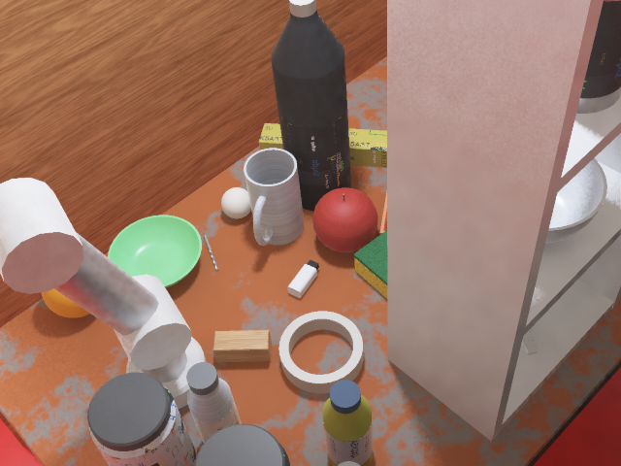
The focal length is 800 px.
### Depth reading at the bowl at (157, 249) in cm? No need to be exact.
approximately 107 centimetres

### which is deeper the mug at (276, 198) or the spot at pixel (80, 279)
the mug at (276, 198)

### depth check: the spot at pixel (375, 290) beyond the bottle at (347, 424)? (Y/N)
Y

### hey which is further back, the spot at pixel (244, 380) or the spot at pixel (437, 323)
the spot at pixel (244, 380)

